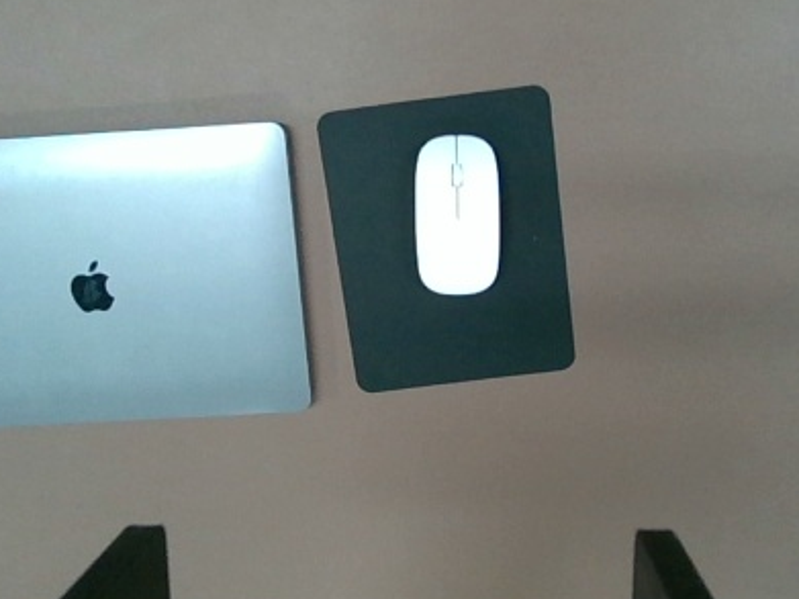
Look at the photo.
**I need the width of the mouse. Roughly is fine. Use a full sentence.**
The mouse is approximately 6 centimeters in width.

**How far does the camera sit from the mouse? Roughly is fine. Use a full sentence.**
The mouse is at a depth of 55 centimeters.

**What is the true 3D distance from the silver laptop at <105, 277> to the mouse at <458, 236>? Roughly is fine. Use a full sentence.**
The vector from the silver laptop at <105, 277> to the mouse at <458, 236> has a length of 26 centimeters.

**Give me the longest visible dimension of the mouse. Roughly is fine. Use a full sentence.**
Taking its longest dimension, the mouse measures about 11 centimeters.

